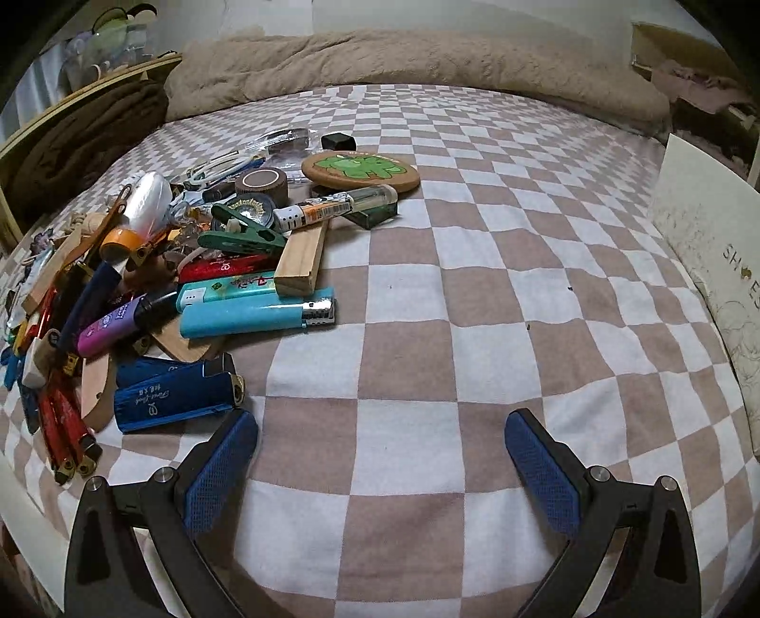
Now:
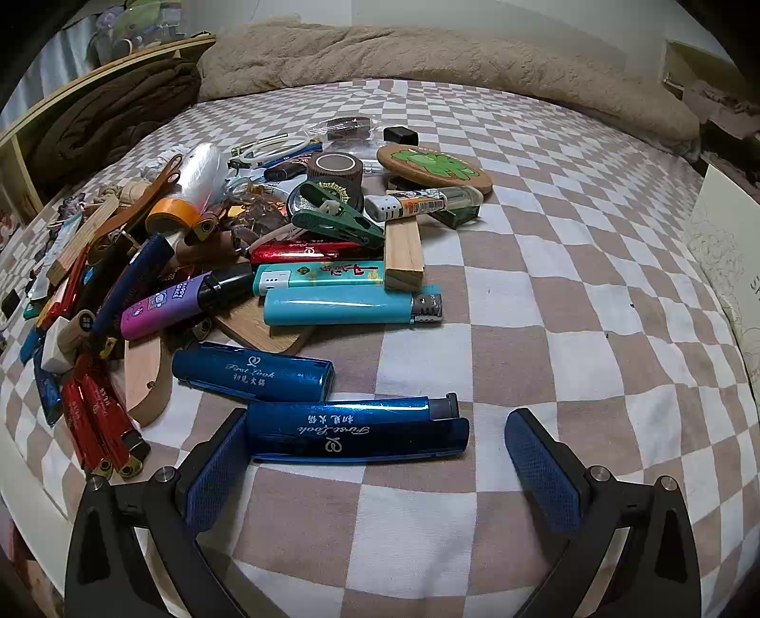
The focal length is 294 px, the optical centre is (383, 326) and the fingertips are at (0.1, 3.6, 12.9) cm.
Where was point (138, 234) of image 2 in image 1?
[95, 261]
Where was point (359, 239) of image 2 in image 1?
[264, 252]
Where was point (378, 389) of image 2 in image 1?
[268, 391]
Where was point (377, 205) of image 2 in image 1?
[279, 216]
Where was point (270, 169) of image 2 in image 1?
[207, 191]
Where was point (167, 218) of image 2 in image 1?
[116, 247]
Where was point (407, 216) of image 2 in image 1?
[311, 223]
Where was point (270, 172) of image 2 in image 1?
[207, 194]
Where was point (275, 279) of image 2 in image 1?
[193, 296]
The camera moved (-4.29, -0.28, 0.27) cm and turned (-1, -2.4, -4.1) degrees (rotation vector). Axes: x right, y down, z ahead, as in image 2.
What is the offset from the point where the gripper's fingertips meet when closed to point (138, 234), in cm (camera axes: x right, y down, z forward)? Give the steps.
In image 1: (95, 261)
Lens distortion: too large to triangulate
Depth by eye ≈ 14.9 cm
Right of the camera ≈ -17.7 cm
Down from the camera ≈ -6.7 cm
From the fingertips = (right, down, depth) - fingertips = (-17.7, -6.7, 14.9) - (0.1, 3.6, 12.9) = (-17.8, -10.3, 2.0) cm
Would closing now pinch that exact spot? no
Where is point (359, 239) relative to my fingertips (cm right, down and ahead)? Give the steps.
In image 1: (264, 252)
Lens distortion: too large to triangulate
Depth by eye ≈ 14.6 cm
Right of the camera ≈ -1.2 cm
Down from the camera ≈ -4.5 cm
From the fingertips = (right, down, depth) - fingertips = (-1.2, -4.5, 14.6) - (0.1, 3.6, 12.9) = (-1.3, -8.1, 1.7) cm
Would closing now pinch that exact spot? no
